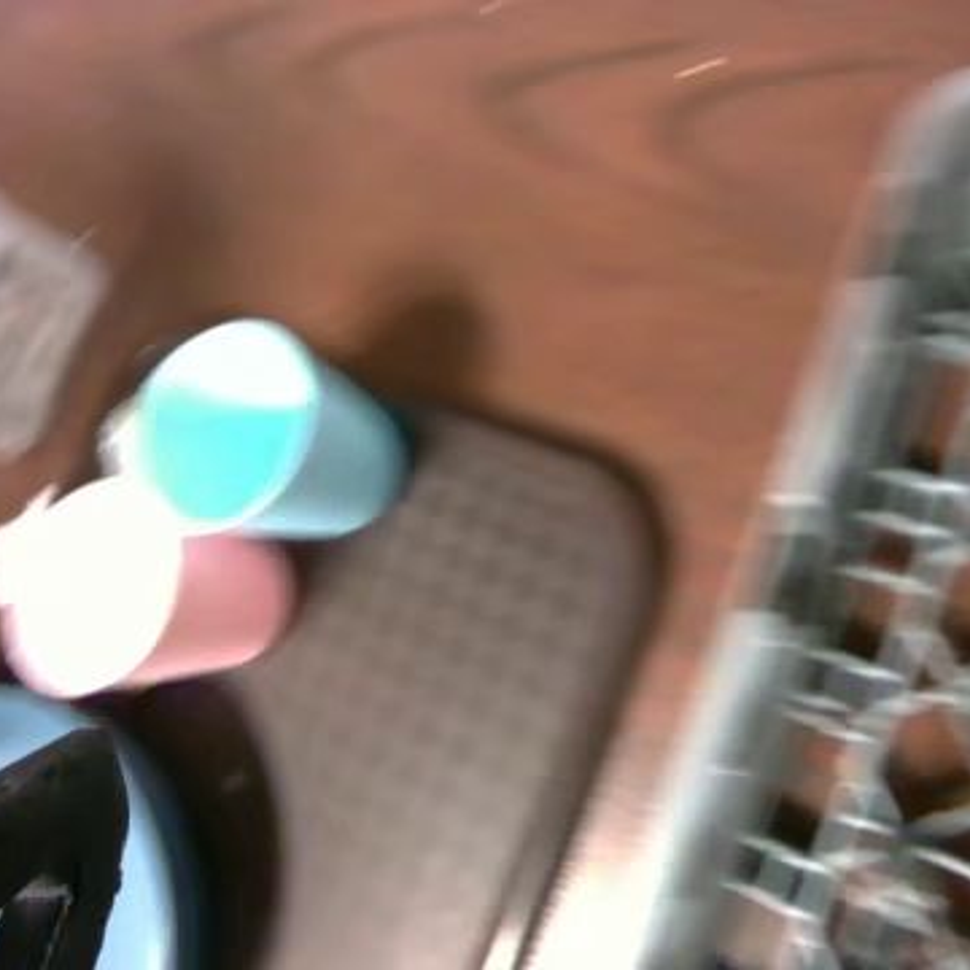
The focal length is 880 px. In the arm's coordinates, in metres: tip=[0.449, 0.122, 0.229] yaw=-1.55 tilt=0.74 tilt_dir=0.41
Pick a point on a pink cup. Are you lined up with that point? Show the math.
Pink cup: pixel (141, 604)
Spot straight below the gripper: (795, 735)
Offset right in the image ≈ -0.222 m
Offset up in the image ≈ 0.044 m
Image right, in the arm's axes = (cos(yaw), sin(yaw)) = (cos(-1.55), sin(-1.55)) = (0.021, -1.000)
Image up, in the arm's axes = (-sin(yaw), cos(yaw)) = (1.000, 0.021)
Move = offset right * image right + offset up * image up = -0.222 * (0.021, -1.000) + 0.044 * (1.000, 0.021) = (0.039, 0.223) m
Target = tip + move = (0.449, 0.122) + (0.039, 0.223) = (0.488, 0.345) m
Length of the move = sqrt(0.039^2 + 0.223^2) = 0.226 m
Lined up (within 0.02 m)? 0.226 >= 0.02, so no
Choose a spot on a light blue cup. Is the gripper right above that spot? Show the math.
Light blue cup: pixel (303, 454)
Spot straight below the gripper: (795, 735)
Offset right in the image ≈ -0.157 m
Offset up in the image ≈ 0.094 m
Image right, in the arm's axes = (cos(yaw), sin(yaw)) = (cos(-1.55), sin(-1.55)) = (0.021, -1.000)
Image up, in the arm's axes = (-sin(yaw), cos(yaw)) = (1.000, 0.021)
Move = offset right * image right + offset up * image up = -0.157 * (0.021, -1.000) + 0.094 * (1.000, 0.021) = (0.091, 0.159) m
Target = tip + move = (0.449, 0.122) + (0.091, 0.159) = (0.540, 0.281) m
Length of the move = sqrt(0.091^2 + 0.159^2) = 0.183 m
Lined up (within 0.02 m)? 0.183 >= 0.02, so no
